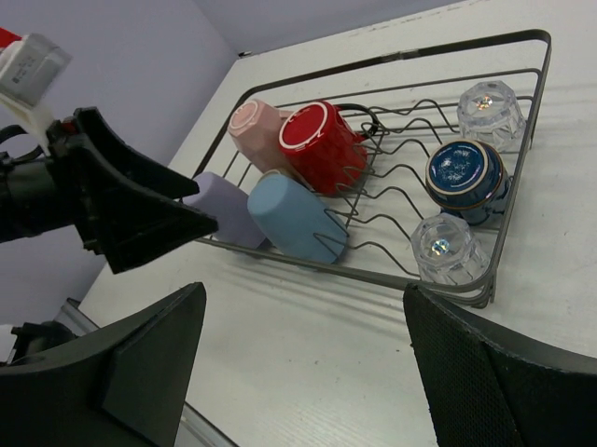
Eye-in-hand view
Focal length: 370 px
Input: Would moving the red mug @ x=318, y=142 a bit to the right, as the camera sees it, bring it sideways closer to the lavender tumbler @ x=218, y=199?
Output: no
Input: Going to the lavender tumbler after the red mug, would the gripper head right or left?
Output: left
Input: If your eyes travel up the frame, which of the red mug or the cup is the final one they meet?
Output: the red mug
